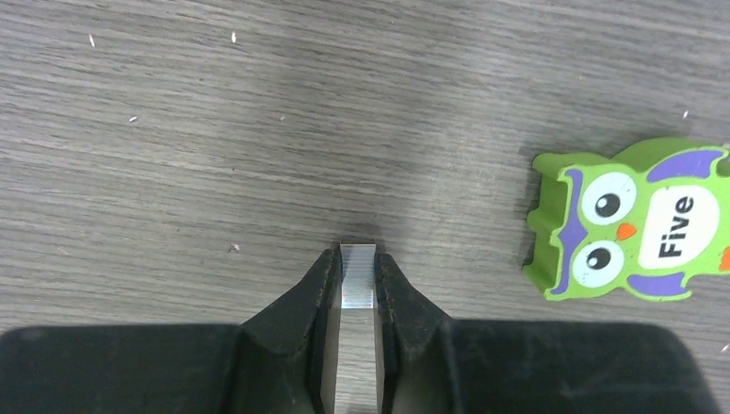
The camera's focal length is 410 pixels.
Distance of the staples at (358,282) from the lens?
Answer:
15 cm.
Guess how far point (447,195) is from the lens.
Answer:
15 cm.
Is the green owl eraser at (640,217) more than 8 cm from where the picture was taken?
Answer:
Yes.
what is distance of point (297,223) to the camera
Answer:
15 cm.
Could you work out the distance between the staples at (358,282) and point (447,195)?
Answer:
5 cm.
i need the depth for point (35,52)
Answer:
12 cm.
